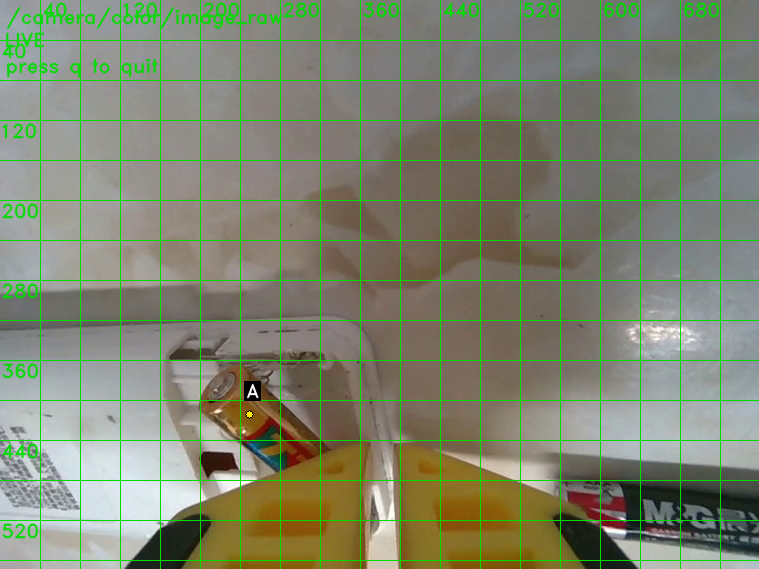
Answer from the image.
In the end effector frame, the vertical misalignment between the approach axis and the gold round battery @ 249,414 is 19 millimetres up.
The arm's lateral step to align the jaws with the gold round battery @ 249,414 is 23 millimetres left.
